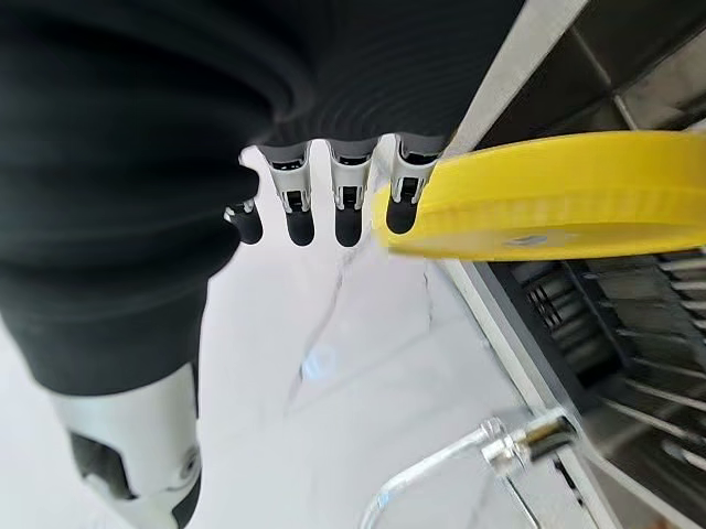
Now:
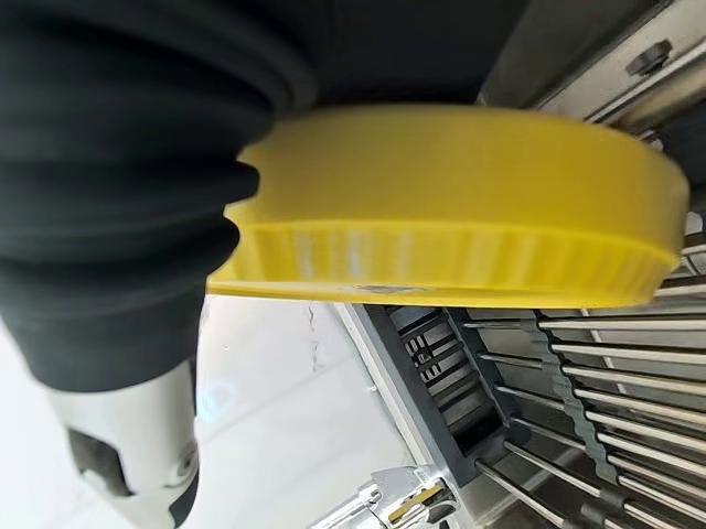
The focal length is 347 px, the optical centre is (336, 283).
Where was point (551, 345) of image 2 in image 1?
[671, 284]
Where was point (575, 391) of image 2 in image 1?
[695, 323]
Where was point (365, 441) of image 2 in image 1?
[480, 389]
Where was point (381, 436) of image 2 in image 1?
[495, 386]
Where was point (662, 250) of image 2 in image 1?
out of view
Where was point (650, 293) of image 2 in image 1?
out of view
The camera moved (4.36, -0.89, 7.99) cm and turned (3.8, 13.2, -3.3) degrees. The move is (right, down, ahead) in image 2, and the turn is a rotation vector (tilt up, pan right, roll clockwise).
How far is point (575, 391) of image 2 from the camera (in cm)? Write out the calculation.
Match in image 1: (695, 323)
Lens distortion: small
With the camera's turn undone = (695, 323) rotated by (-3.8, -13.2, 3.3) degrees = (559, 353)
Disparity in y = 353 - 391 = -38 px
Pixels from centre = 353 - 283 = 70 px
Depth = (focal length * move down - pixels from centre * move ahead) / disparity = (347 * (-0.89) - 70 * 7.99) / (-38) = (-308.83 - 559.3) / (-38) = -868.13 / (-38) = 22.8 cm
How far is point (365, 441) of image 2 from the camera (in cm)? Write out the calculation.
Match in image 1: (480, 389)
Lens distortion: small
With the camera's turn undone = (480, 389) rotated by (-3.8, -13.2, 3.3) degrees = (389, 413)
Disparity in y = 413 - 441 = -28 px
Pixels from centre = 413 - 283 = 130 px
Depth = (focal length * move down - pixels from centre * move ahead) / disparity = (347 * (-0.89) - 130 * 7.99) / (-28) = (-308.83 - 1038.7) / (-28) = -1347.53 / (-28) = 48.1 cm
